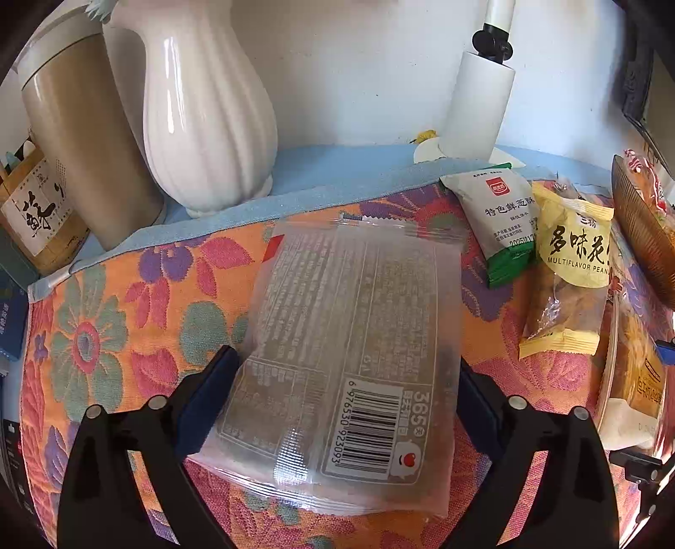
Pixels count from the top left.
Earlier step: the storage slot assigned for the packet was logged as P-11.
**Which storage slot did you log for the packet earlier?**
Slot P-11

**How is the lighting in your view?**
Bright and fairly even

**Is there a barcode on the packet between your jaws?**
Yes, there is a barcode on that packet.

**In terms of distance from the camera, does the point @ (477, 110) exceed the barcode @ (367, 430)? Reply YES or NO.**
YES

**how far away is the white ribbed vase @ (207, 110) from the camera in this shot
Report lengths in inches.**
Around 4.0 inches.

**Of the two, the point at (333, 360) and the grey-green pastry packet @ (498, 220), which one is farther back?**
The grey-green pastry packet @ (498, 220) is the farther one.

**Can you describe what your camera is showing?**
A gripper's two dark jaws are around a clear plastic packet on a colourful tablecloth, with snack packets, a vase and other containers around it.

